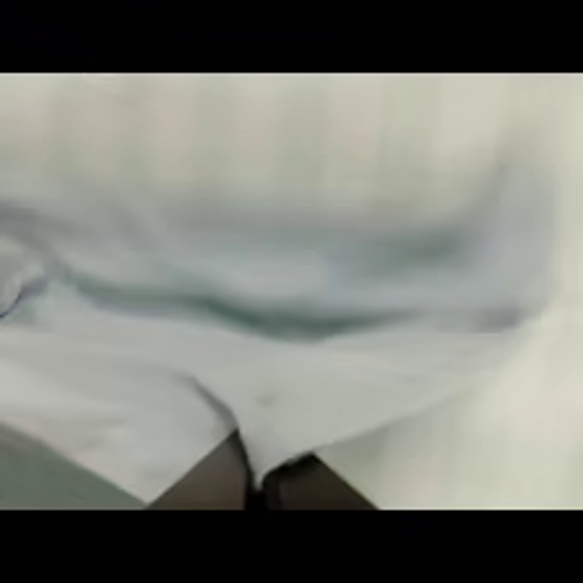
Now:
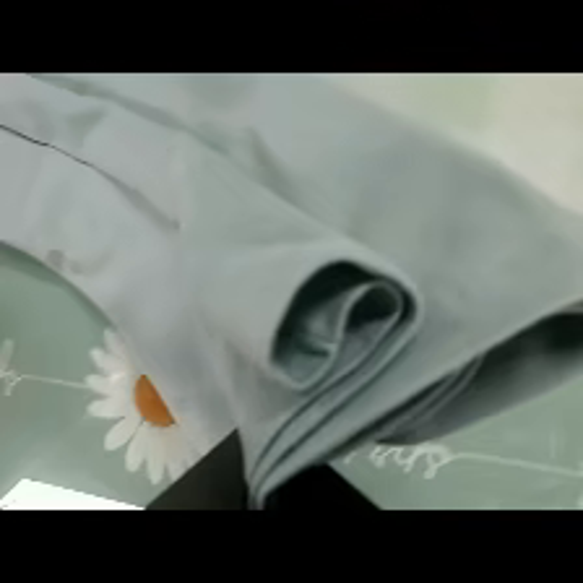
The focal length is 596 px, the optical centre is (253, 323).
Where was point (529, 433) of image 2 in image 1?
out of view
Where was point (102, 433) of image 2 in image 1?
out of view
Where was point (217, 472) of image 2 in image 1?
on the gripper
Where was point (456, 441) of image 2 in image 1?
out of view
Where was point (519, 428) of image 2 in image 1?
out of view
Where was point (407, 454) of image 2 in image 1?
out of view
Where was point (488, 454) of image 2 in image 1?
out of view
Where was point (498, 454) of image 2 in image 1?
out of view
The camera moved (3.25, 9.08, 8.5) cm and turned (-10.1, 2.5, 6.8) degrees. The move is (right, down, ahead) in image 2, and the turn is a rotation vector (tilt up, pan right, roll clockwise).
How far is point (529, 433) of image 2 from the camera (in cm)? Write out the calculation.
In image 1: out of view, so can't triangulate
Estimated depth ≈ 32.3 cm
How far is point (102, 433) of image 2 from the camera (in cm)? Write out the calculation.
In image 1: out of view, so can't triangulate
Estimated depth ≈ 42.5 cm
